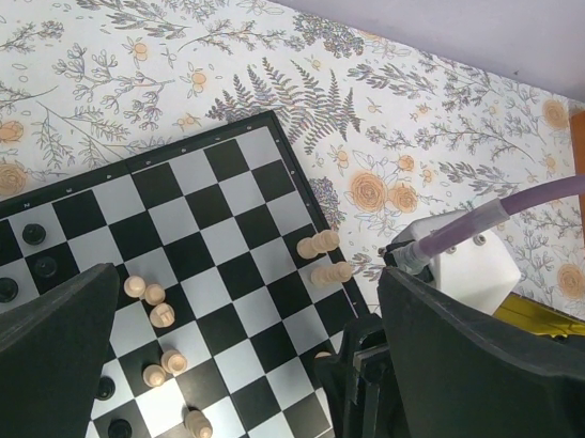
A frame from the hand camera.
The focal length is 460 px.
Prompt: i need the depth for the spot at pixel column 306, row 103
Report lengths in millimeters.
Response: Roughly 454 millimeters from the viewpoint.

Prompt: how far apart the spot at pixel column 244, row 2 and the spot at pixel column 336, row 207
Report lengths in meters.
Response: 0.224 meters

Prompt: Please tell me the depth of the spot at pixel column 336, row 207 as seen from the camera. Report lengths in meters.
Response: Looks like 0.440 meters.

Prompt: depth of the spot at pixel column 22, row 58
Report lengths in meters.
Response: It's 0.363 meters away.

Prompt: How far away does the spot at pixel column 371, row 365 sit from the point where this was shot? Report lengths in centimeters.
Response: About 23.9 centimeters from the camera.

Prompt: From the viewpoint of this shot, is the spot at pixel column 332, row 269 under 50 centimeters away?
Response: Yes.

